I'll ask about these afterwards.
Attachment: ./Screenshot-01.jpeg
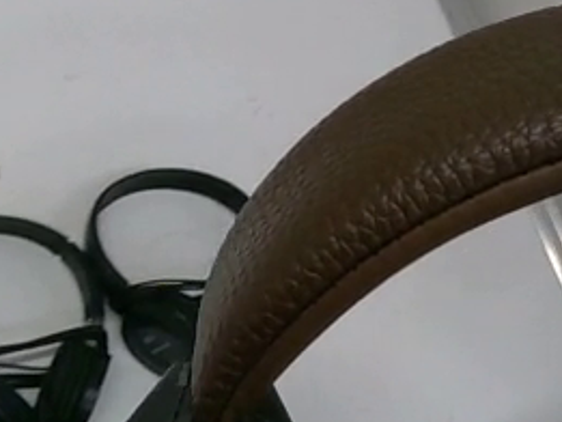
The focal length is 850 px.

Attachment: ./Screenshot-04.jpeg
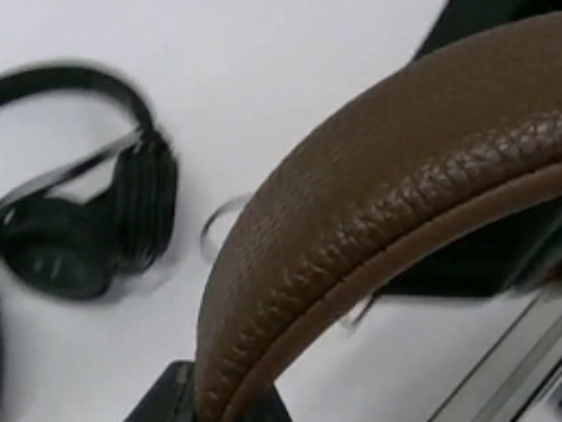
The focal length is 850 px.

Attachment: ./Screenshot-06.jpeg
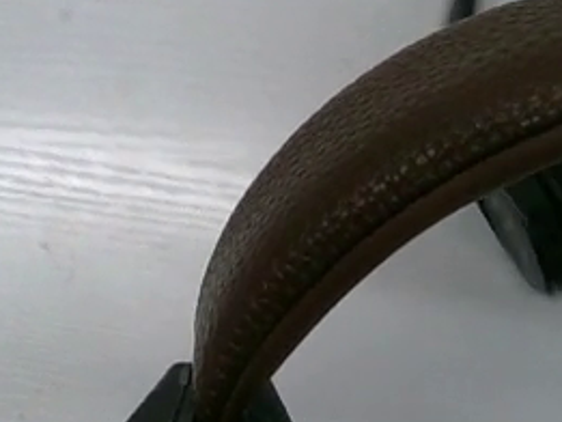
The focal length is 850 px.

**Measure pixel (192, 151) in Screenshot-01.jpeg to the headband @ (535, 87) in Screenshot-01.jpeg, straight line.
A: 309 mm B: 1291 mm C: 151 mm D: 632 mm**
D: 632 mm

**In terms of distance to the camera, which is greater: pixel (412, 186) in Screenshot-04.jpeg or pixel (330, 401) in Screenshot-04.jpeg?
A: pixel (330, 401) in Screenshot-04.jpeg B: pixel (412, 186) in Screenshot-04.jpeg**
A: pixel (330, 401) in Screenshot-04.jpeg

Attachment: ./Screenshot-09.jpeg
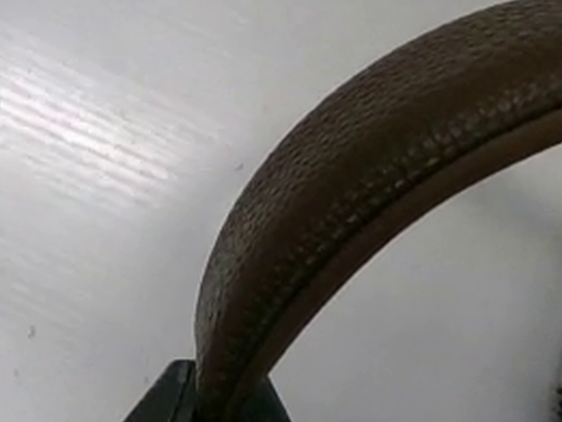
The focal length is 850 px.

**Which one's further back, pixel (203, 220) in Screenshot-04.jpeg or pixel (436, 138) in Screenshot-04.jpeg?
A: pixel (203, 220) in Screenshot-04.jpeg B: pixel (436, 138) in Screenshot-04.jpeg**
A: pixel (203, 220) in Screenshot-04.jpeg

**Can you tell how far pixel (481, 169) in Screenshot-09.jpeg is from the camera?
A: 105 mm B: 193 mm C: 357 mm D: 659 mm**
A: 105 mm

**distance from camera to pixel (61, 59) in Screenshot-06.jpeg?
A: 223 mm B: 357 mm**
B: 357 mm

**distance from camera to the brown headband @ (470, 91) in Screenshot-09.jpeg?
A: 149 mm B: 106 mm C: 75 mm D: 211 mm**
B: 106 mm

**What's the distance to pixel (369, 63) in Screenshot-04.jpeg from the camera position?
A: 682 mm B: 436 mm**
A: 682 mm

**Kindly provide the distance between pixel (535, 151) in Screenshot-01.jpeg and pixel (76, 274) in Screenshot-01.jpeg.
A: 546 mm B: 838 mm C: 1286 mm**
A: 546 mm

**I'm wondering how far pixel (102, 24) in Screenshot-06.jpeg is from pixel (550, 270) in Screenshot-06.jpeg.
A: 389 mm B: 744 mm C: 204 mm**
C: 204 mm

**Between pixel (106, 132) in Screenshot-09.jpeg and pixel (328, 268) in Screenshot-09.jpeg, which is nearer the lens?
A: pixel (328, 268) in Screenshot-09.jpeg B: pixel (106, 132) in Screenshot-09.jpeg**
A: pixel (328, 268) in Screenshot-09.jpeg

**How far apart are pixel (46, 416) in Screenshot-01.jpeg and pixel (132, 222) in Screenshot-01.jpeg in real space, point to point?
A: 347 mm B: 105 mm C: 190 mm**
C: 190 mm

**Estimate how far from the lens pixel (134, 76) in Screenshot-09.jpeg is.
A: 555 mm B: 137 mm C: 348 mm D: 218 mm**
C: 348 mm

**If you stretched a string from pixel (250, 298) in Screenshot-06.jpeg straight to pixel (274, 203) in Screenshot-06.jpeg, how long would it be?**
12 mm

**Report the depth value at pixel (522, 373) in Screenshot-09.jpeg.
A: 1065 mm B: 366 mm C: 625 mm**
B: 366 mm

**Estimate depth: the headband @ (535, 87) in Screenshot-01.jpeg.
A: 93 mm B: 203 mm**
A: 93 mm

